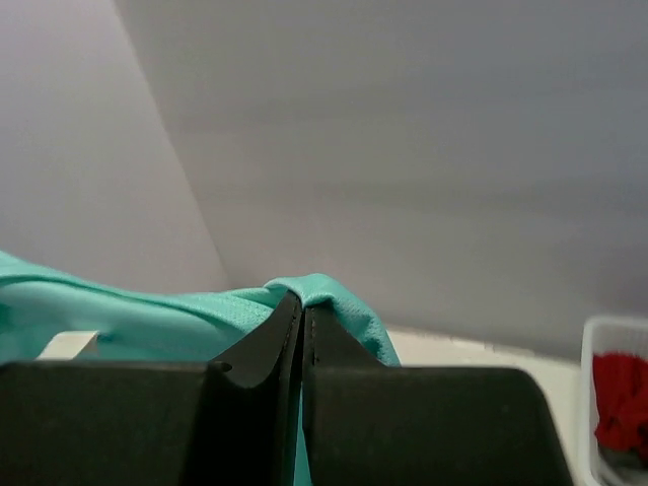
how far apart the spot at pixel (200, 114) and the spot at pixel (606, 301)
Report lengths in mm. 929
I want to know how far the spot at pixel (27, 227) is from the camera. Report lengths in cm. 77
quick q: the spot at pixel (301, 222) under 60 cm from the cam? nope
